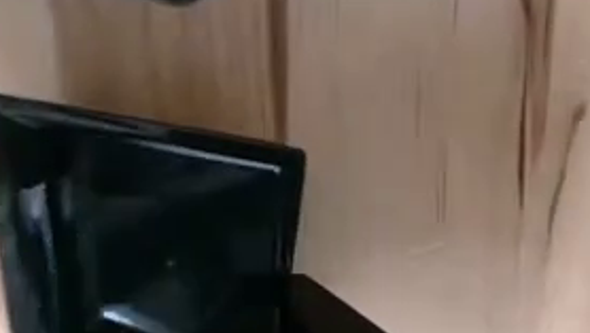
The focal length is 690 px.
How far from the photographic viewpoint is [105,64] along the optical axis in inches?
4.84

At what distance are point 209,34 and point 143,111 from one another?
1.9 cm

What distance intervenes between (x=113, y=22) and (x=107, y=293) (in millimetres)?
54

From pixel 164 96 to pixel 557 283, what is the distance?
73mm

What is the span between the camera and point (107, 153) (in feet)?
0.41

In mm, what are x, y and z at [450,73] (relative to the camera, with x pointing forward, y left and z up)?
(110, -24, 14)

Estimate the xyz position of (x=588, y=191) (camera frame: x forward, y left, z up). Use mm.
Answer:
(110, -44, -4)

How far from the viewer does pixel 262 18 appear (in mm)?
114

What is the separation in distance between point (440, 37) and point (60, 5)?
0.07 m

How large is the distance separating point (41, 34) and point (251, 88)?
0.137 feet

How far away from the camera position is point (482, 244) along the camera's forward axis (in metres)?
0.12

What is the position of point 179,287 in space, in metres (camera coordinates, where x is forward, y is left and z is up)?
(0.129, 0.022, -0.023)

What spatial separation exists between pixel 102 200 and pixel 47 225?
15mm

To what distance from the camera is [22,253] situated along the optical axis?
13.6cm

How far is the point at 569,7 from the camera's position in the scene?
0.10 meters

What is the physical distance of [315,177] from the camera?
0.396 feet

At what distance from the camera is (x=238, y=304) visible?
0.296 feet

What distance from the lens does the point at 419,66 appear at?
0.11 meters
